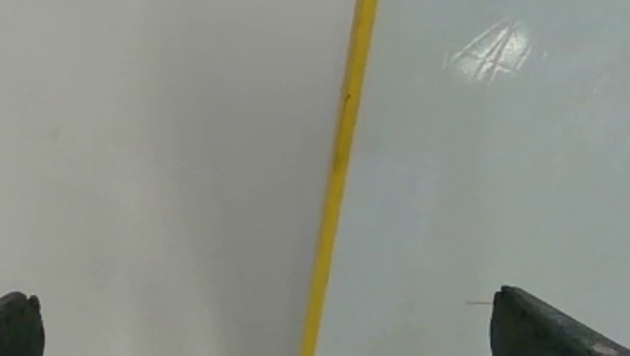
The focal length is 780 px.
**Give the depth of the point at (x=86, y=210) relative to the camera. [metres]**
0.407

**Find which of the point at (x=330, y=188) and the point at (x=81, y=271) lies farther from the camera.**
point at (x=81, y=271)

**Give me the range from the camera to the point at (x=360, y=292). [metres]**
0.290

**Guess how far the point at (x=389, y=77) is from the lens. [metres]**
0.251

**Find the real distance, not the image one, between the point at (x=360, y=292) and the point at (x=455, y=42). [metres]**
0.099

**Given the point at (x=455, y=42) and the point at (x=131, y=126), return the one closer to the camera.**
point at (x=455, y=42)

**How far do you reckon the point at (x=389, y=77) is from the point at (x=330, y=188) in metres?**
0.045

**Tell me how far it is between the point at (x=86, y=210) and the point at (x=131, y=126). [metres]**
0.058

